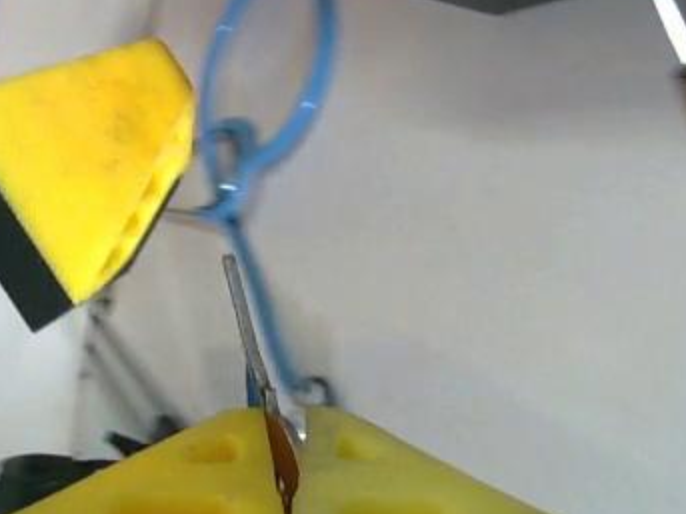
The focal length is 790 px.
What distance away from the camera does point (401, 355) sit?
342mm

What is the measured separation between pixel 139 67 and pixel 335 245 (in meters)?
0.238

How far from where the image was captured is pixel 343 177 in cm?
38.5

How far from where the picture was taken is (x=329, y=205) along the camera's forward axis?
0.395 metres

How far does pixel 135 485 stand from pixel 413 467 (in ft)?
0.088

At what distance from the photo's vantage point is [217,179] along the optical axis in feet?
1.592

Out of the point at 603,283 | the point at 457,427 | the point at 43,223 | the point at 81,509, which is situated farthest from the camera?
the point at 457,427

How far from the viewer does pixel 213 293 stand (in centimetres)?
51.0

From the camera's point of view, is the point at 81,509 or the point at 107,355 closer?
the point at 81,509

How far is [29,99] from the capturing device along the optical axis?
16.4 centimetres

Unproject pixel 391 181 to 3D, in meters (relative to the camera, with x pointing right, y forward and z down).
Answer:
(0.021, 0.352, -0.034)

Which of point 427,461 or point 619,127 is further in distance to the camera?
point 619,127

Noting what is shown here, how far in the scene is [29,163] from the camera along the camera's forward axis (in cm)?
16.9

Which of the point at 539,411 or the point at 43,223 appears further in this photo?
the point at 539,411

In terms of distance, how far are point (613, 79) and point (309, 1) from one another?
8.38 inches

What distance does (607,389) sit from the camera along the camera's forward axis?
0.254 m

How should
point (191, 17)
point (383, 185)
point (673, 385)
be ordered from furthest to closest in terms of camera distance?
point (191, 17) → point (383, 185) → point (673, 385)

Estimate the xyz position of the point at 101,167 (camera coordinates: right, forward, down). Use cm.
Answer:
(-5.2, 16.4, -1.9)

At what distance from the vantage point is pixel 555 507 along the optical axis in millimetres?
271

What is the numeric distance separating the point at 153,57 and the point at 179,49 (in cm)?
46.5

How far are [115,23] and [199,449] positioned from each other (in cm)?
66.8

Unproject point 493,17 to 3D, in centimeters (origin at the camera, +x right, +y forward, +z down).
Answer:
(5.8, 30.0, -9.3)

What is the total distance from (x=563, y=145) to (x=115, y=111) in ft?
0.543
